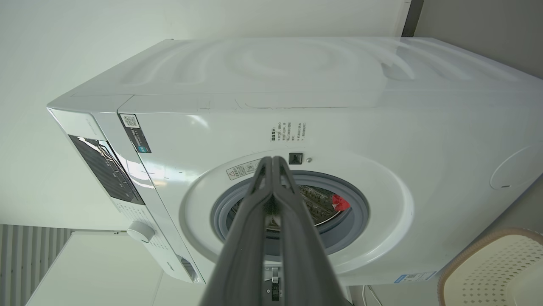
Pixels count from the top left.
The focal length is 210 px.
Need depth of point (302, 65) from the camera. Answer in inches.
The camera is 16.4 inches from point (302, 65).

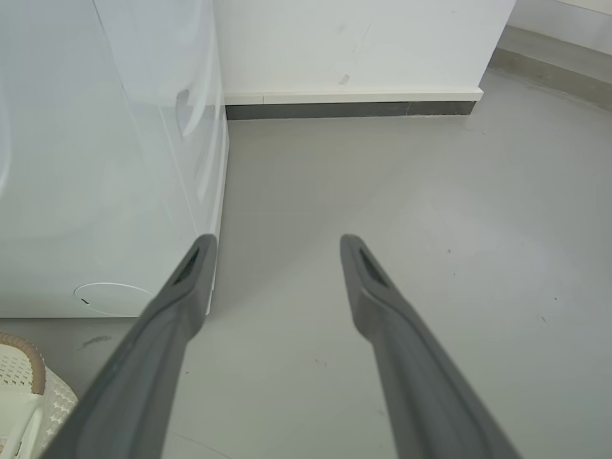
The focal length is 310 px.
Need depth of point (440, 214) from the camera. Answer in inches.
The camera is 26.8 inches from point (440, 214).

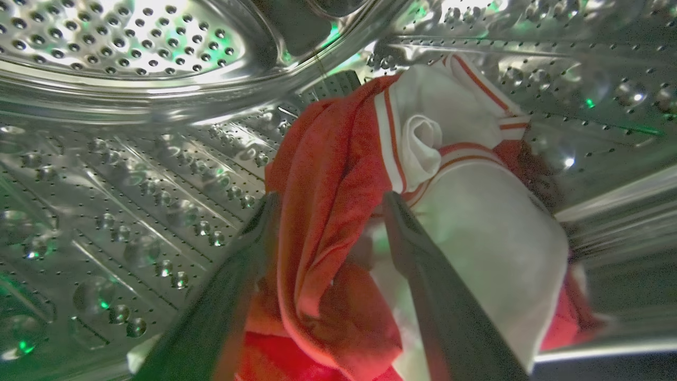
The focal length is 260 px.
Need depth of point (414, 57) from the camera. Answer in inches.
The camera is 10.7 inches from point (414, 57).

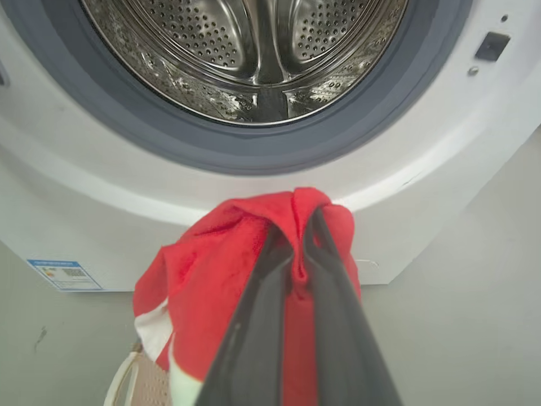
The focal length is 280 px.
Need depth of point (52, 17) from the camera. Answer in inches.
The camera is 8.4 inches from point (52, 17).

